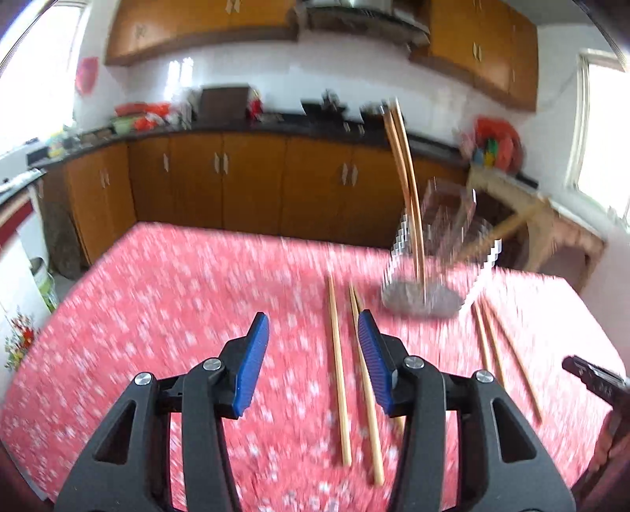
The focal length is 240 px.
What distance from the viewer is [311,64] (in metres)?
1.416

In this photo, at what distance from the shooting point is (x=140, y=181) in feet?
4.364

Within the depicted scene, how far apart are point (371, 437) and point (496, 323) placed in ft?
0.970

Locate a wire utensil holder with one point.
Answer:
[431, 256]

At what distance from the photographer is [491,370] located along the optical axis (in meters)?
0.230

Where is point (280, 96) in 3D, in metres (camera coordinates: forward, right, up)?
(1.557, -0.262, 1.219)

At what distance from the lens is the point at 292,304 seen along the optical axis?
0.307 metres

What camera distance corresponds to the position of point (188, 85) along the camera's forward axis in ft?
4.745

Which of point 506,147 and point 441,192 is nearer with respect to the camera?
point 441,192

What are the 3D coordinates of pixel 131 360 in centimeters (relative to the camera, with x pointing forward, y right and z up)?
(18.7, -19.6, -11.2)

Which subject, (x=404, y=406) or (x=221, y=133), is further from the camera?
(x=221, y=133)

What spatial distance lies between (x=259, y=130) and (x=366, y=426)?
4.529 ft

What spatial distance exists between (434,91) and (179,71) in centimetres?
213.2

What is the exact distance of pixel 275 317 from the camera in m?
0.284

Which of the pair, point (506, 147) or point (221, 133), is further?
point (506, 147)

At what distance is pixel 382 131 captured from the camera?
1.429 m

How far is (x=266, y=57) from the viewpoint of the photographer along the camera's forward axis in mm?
1375

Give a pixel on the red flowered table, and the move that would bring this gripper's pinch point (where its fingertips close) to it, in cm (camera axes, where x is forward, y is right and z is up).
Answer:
(157, 315), offset (11.8, -19.3, -3.8)

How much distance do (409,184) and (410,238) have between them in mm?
75
